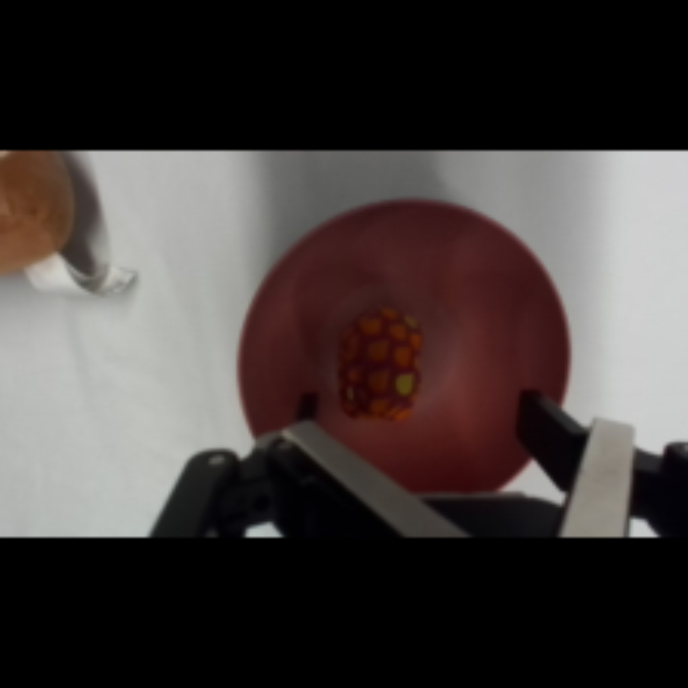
(1) Looking at a transparency of this image from its reverse side, is the pink bowl at 477,293 to the right or left?
A. right
B. left
Solution: B.
(2) Is it true that the part of the pink bowl at 477,293 is anywhere but the left half of the image?
A. no
B. yes
Solution: B.
